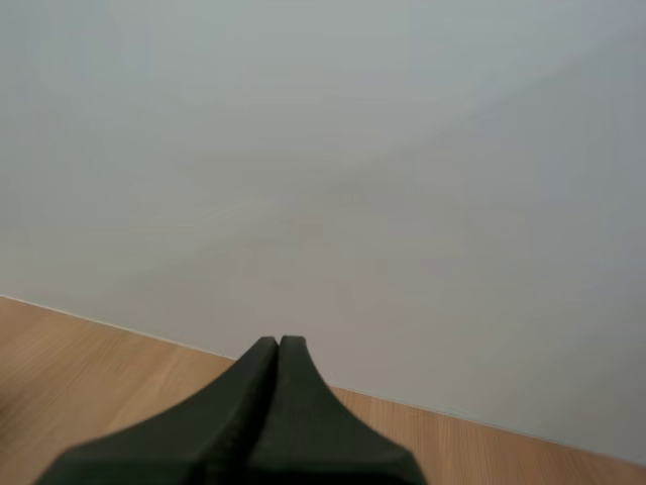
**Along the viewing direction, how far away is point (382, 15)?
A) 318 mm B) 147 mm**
A)

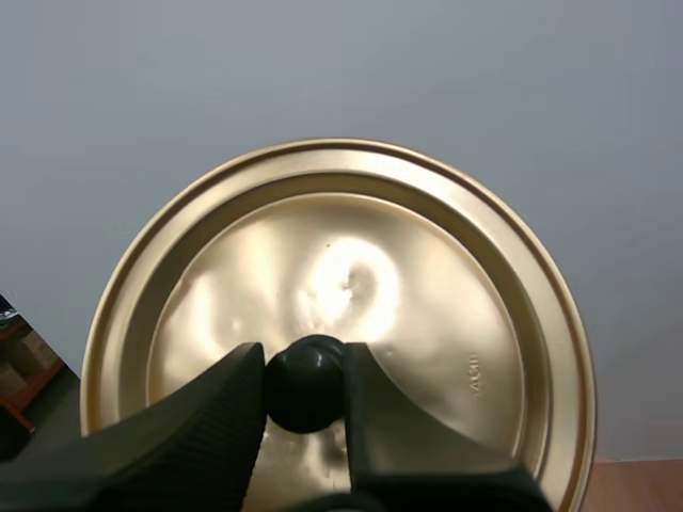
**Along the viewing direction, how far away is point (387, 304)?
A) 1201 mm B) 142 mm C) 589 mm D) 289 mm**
B)

